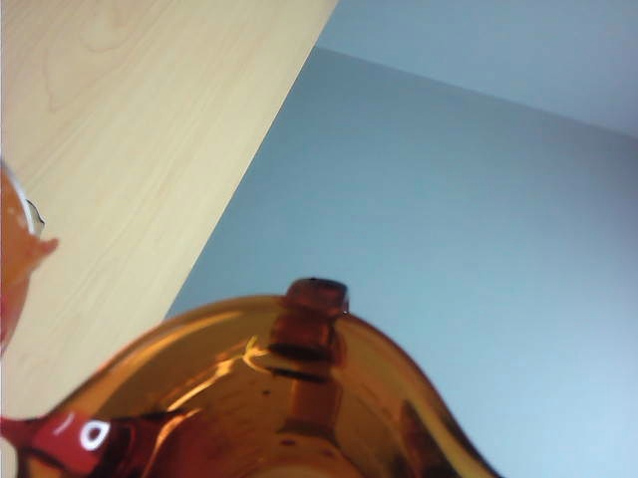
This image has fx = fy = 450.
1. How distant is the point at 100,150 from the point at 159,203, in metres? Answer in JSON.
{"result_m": 0.132}
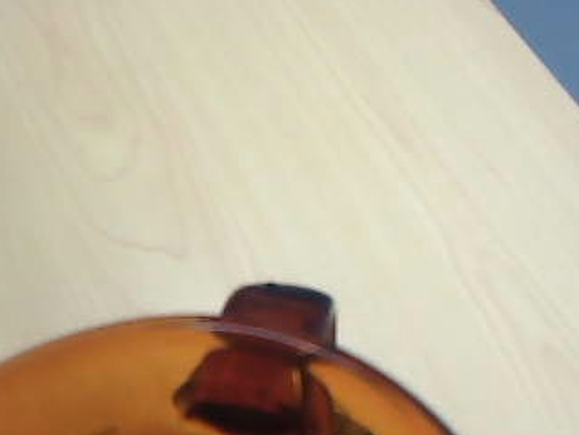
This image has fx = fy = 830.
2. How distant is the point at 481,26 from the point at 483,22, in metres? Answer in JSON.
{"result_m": 0.008}
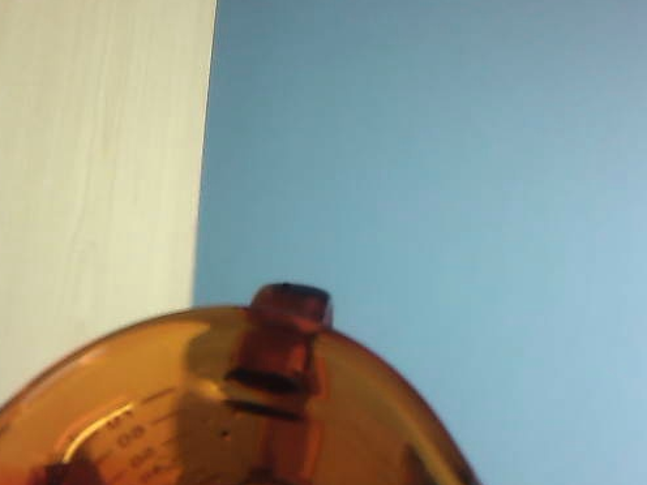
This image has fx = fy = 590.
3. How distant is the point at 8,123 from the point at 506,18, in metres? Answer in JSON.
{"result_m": 0.507}
